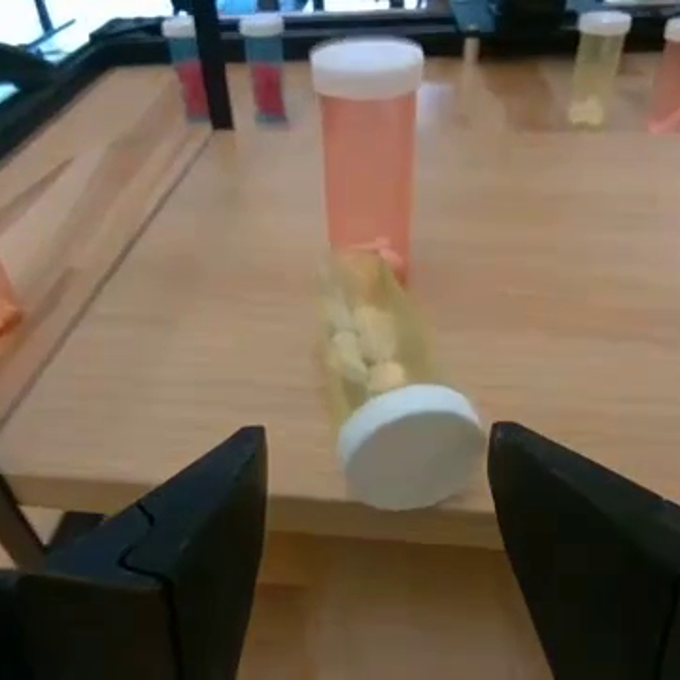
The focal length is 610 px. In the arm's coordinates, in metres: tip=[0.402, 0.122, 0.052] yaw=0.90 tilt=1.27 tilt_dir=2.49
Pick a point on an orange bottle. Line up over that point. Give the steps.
Orange bottle: at (369, 161)
Going straight down, the gripper lands at: (377, 452)
Error right in the image ≈ 0.003 m
Error up in the image ≈ 0.070 m
Image right, in the arm's axes = (cos(yaw), sin(yaw)) = (cos(0.90), sin(0.90)) = (0.622, 0.783)
Image up, in the arm's axes = (-sin(yaw), cos(yaw)) = (-0.783, 0.622)
Move = error right × image right + error up × image up = 0.003 × (0.622, 0.783) + 0.070 × (-0.783, 0.622) = (-0.053, 0.046) m
Target = tip + move = (0.402, 0.122) + (-0.053, 0.046) = (0.349, 0.168) m
Length of the move = √((-0.053)² + 0.046²) = 0.070 m
Lined up before moving (within 0.02 m)? 0.070 ≥ 0.02, so no
